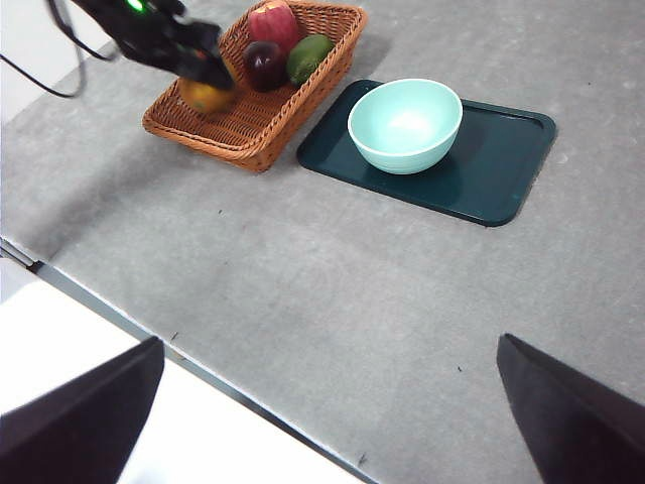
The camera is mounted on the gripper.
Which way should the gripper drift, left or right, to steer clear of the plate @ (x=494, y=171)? left
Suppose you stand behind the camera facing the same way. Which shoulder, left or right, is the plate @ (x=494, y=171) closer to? right
